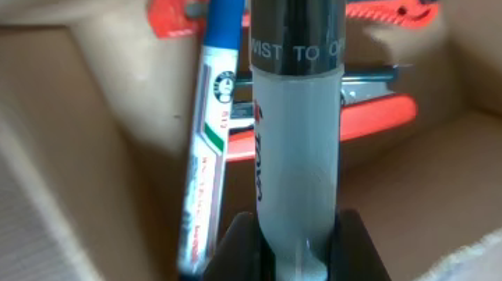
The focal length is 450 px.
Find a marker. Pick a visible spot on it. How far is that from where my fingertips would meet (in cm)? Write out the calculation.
Where the fingertips would meet: pixel (280, 236), depth ≈ 9.5 cm
Marker: pixel (218, 67), depth ≈ 18.1 cm
Forward = object depth − fingertip depth = 18.1 − 9.5 = 8.6 cm
Right of the fingertips ≈ -2.6 cm
Down from the fingertips ≈ -3.7 cm
Straight-line distance = √(forward² + right² + down²) = √(8.6² + (-2.6)² + (-3.7)²) = 9.7 cm
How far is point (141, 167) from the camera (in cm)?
23.0
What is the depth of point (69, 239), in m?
0.134
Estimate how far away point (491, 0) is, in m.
0.202
